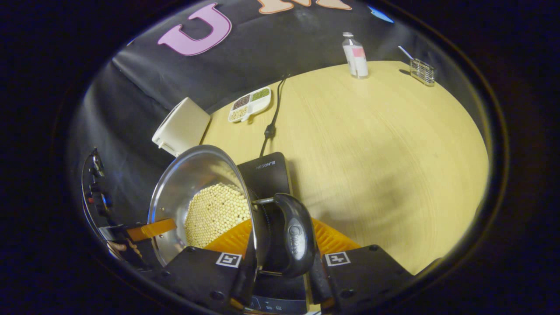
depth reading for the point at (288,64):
397 mm.
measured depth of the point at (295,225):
92 mm.
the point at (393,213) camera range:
142 mm.
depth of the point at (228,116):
448 mm.
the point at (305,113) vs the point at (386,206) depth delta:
157 mm.
